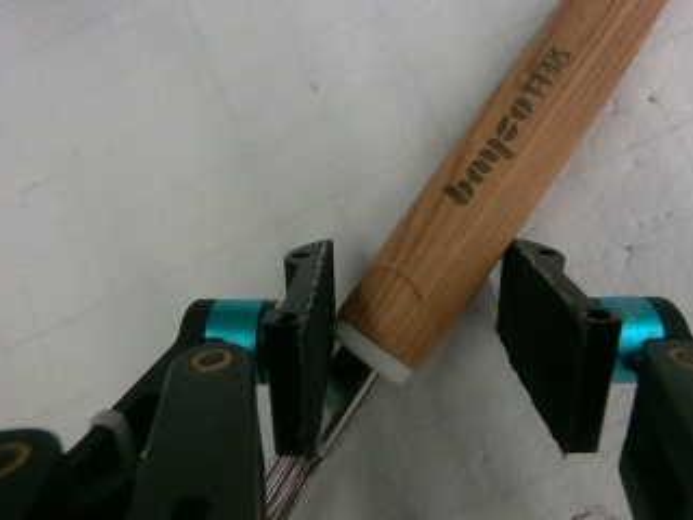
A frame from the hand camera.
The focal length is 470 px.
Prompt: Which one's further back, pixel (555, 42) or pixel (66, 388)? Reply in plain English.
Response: My answer is pixel (66, 388).

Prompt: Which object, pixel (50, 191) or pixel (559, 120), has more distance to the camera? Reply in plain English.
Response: Looks like pixel (50, 191).

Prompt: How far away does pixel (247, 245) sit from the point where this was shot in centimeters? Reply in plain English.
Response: I'd say 11.8cm.

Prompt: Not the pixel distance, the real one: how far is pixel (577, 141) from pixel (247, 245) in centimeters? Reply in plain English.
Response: Estimated: 7.9cm.

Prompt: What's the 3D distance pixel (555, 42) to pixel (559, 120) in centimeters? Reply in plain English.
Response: The distance is about 1.7cm.

